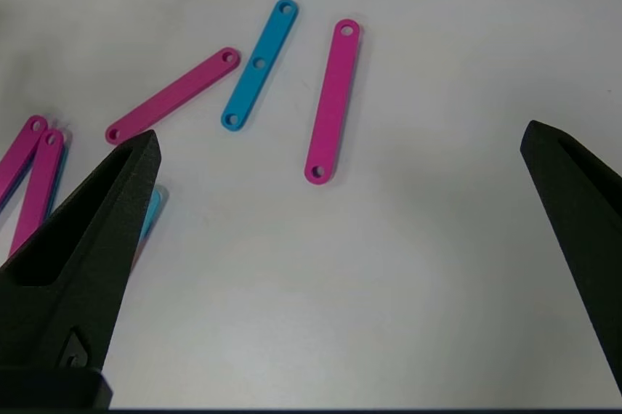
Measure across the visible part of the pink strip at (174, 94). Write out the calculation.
Physical size ≈ 13.3 cm
Endpoints: (107, 141), (238, 51)
Apparent size = √((238 − 107)² + (141 − 51)²) = 159 px
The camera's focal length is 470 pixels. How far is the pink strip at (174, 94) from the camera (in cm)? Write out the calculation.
Distance = focal length × physical size / apparent size = 470 × 13.3 / 159 = 39.3 cm
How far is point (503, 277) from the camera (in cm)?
32.6
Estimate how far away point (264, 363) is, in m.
0.337
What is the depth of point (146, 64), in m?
0.407
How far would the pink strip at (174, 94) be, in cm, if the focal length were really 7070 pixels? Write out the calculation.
Distance = focal length × physical size / apparent size = 7070 × 13.3 / 159 = 591.4 cm
